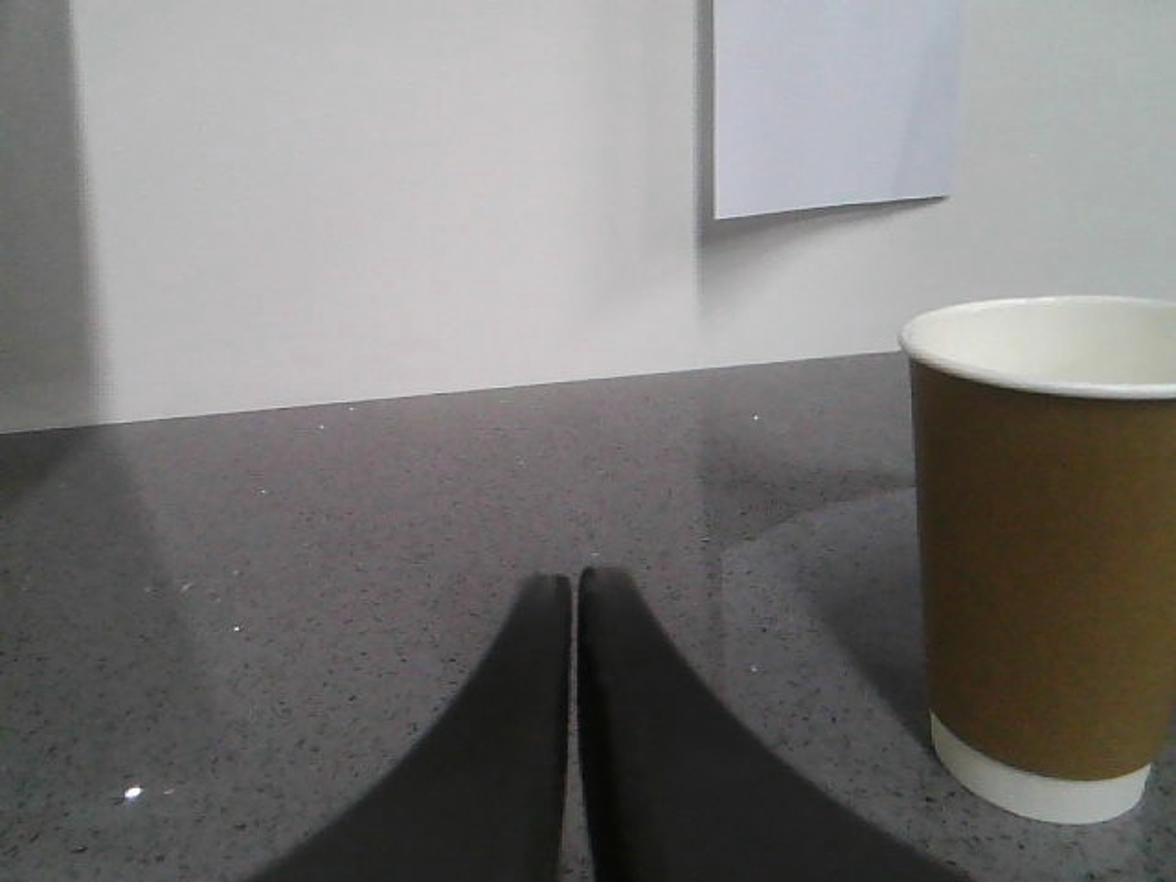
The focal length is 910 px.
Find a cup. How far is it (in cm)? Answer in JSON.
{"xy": [1048, 554], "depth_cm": 22.7}
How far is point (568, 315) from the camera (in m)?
0.657
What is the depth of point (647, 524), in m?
0.427
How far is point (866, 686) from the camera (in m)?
0.305
